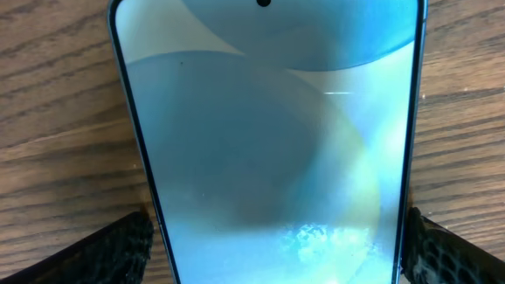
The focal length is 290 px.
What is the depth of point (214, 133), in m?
0.078
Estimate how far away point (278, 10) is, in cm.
6.8
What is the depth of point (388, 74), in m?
0.074
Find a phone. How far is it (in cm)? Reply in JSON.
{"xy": [268, 59], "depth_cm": 7.2}
